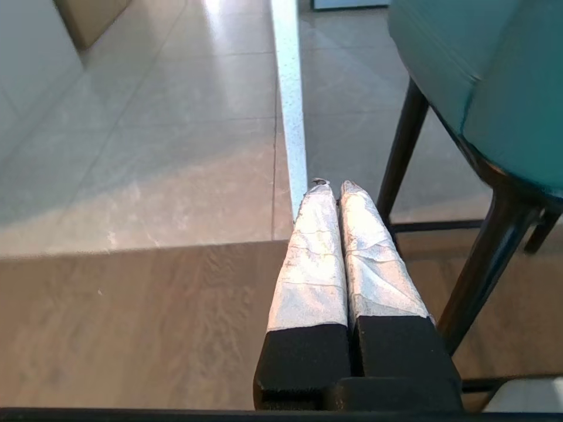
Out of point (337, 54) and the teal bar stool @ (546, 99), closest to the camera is the teal bar stool @ (546, 99).
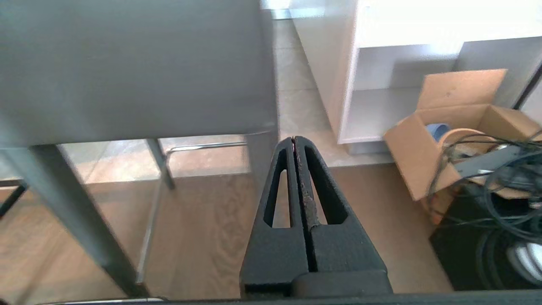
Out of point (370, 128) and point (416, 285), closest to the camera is point (416, 285).
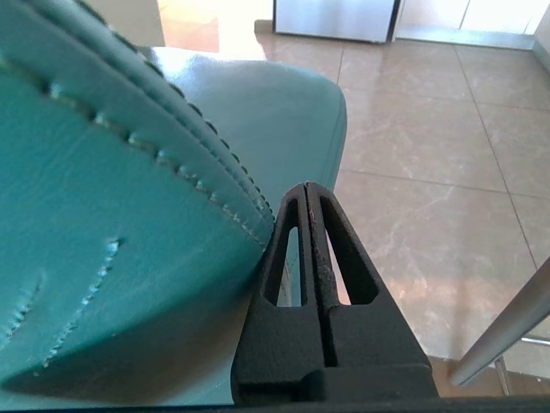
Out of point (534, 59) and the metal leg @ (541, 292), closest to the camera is the metal leg @ (541, 292).
